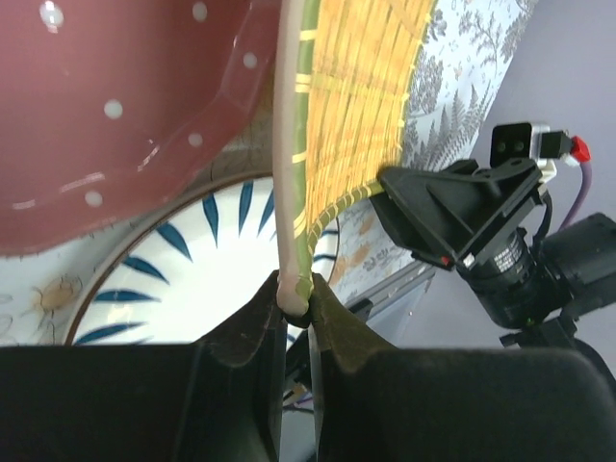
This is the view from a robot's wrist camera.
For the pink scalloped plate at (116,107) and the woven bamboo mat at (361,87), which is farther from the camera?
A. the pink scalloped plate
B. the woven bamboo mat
B
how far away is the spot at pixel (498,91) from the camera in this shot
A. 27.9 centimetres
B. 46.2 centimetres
B
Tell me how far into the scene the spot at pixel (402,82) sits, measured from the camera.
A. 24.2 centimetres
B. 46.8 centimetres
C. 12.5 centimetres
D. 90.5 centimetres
A
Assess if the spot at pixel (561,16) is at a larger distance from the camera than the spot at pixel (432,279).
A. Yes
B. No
B
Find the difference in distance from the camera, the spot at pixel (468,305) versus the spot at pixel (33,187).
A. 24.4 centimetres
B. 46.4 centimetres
B
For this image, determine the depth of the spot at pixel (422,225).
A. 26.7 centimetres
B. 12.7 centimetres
A
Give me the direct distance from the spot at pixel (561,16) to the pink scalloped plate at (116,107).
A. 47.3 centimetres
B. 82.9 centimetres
A
